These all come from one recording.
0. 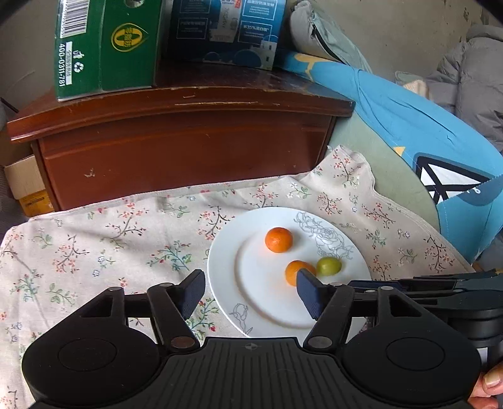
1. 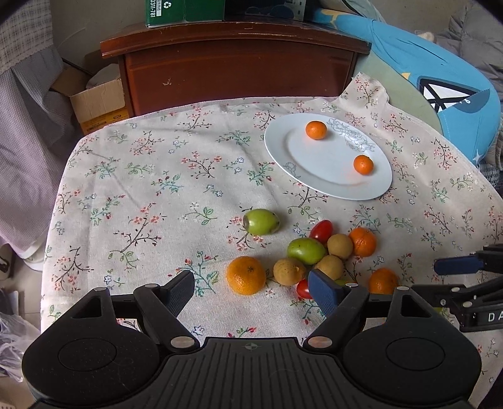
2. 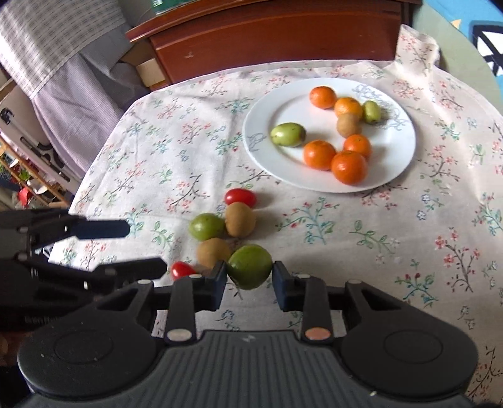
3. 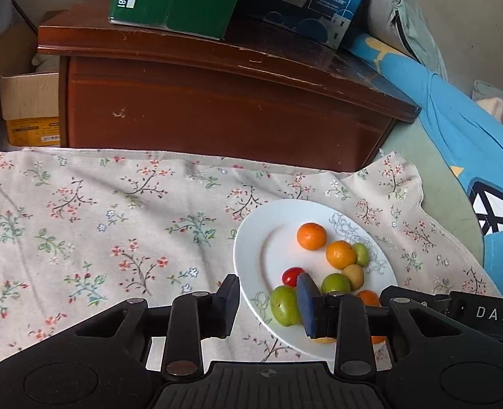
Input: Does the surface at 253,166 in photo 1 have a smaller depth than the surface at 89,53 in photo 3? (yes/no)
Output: no
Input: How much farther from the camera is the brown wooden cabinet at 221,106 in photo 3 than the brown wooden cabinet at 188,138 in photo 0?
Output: 4.6 cm
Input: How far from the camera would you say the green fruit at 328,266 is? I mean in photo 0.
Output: approx. 25.5 cm
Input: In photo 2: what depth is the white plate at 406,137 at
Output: approx. 21.3 cm
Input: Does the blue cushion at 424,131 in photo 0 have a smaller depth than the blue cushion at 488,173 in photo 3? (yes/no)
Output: yes
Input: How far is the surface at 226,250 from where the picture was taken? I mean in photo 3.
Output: approx. 30.0 cm
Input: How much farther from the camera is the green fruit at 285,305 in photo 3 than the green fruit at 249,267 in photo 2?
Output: 10.5 cm
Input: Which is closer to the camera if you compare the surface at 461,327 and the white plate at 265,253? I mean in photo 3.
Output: the surface at 461,327
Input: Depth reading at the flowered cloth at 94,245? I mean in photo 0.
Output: approx. 24.0 cm
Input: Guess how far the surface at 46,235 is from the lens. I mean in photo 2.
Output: approx. 13.0 cm
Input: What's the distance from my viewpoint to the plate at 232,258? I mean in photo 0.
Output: approx. 26.6 cm
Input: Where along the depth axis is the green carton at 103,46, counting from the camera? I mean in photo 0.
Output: approx. 14.6 cm
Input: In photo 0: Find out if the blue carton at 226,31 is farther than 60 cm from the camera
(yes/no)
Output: no
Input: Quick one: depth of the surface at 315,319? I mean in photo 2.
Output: approx. 6.4 cm
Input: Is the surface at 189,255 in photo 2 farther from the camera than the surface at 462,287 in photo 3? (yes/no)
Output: no
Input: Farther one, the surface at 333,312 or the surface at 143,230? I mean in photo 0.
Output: the surface at 143,230
